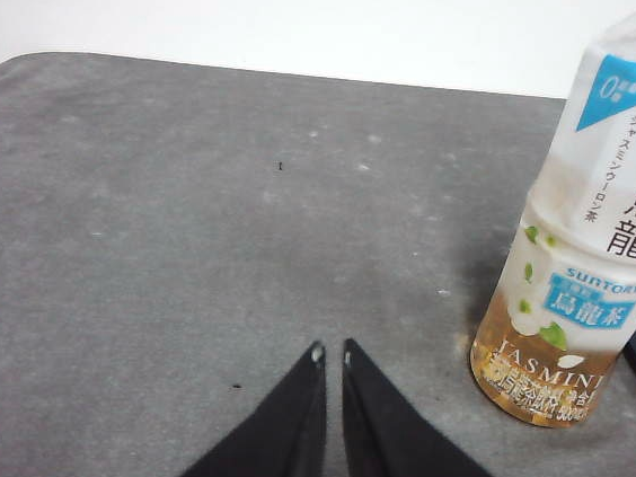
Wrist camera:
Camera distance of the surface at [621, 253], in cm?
19.0 centimeters.
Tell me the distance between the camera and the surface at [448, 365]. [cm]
28.1 centimeters.
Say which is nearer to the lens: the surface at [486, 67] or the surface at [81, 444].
The surface at [81, 444].
